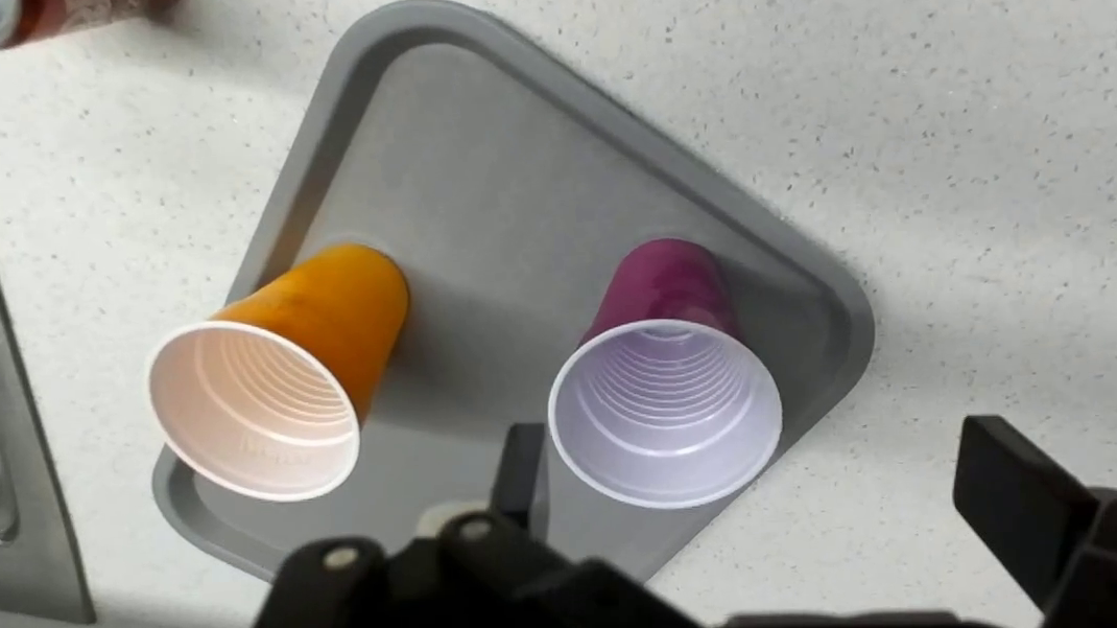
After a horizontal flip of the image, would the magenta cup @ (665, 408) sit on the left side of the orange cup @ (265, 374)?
Yes.
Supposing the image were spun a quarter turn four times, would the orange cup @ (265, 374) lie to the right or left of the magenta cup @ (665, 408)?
Left.
